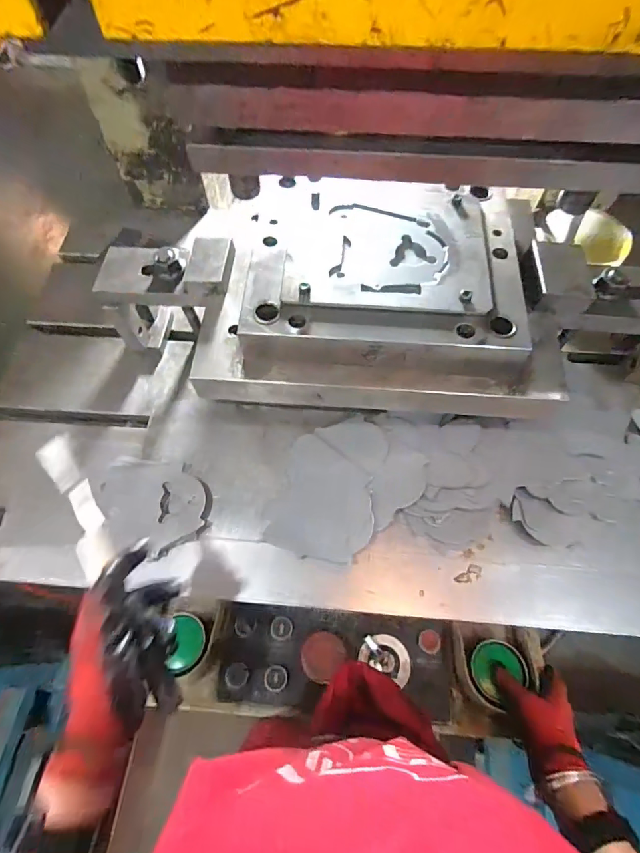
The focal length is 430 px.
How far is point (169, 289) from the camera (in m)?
0.586
